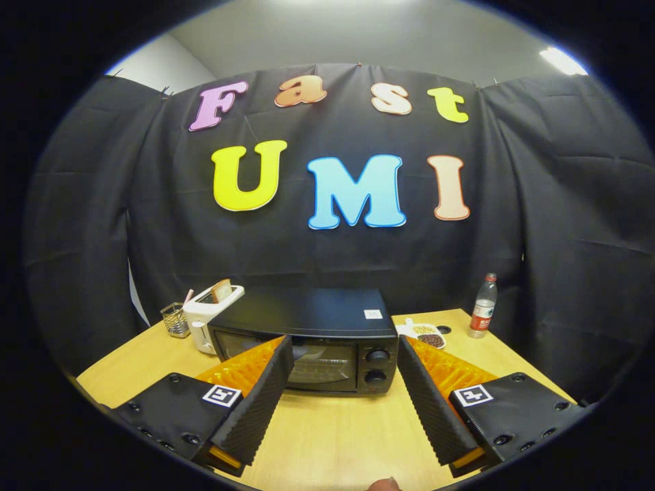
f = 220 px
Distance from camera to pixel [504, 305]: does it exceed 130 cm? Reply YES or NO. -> NO
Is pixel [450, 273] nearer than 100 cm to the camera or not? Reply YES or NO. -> YES
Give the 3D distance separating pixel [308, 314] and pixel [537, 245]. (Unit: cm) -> Approximately 84.3 cm.
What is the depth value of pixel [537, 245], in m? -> Estimated at 0.557 m.
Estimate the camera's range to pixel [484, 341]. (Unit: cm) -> Roughly 41.0 cm from the viewpoint.
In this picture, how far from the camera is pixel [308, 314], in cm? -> 36.1 cm or so.
